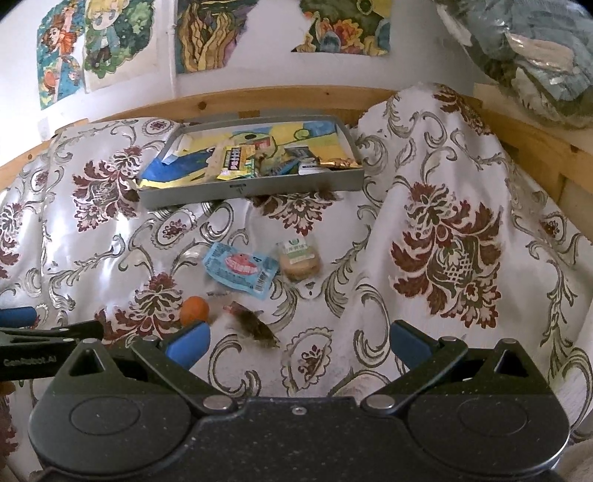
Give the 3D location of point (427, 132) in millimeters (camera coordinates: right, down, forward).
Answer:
(192, -185, 357)

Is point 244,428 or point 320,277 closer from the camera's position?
point 244,428

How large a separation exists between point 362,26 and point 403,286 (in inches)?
24.55

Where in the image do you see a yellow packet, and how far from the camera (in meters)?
(237, 163), 0.396 meters

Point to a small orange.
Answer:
(195, 310)

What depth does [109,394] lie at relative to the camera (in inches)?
1.93

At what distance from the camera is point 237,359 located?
0.765 ft

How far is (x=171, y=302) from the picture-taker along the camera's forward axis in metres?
0.309

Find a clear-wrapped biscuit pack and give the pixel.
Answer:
(298, 260)

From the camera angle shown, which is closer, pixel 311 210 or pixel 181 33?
pixel 311 210

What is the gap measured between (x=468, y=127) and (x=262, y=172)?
343 millimetres

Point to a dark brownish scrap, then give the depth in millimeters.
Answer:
(256, 326), 264 millimeters

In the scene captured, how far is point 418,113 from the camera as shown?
392mm

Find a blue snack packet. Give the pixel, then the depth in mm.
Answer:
(241, 269), 334 mm

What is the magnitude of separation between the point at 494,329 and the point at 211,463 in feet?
0.893

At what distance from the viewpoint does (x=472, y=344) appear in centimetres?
21.7

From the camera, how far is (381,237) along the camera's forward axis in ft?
0.984

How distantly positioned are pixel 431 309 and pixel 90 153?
2.020 feet

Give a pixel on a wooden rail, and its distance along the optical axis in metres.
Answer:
(259, 98), 0.545 metres

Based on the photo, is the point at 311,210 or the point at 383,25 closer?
the point at 311,210

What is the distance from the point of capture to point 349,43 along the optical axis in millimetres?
517

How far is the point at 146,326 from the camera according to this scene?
0.916 ft

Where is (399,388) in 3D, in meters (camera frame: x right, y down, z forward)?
(0.025, 0.033, 0.061)
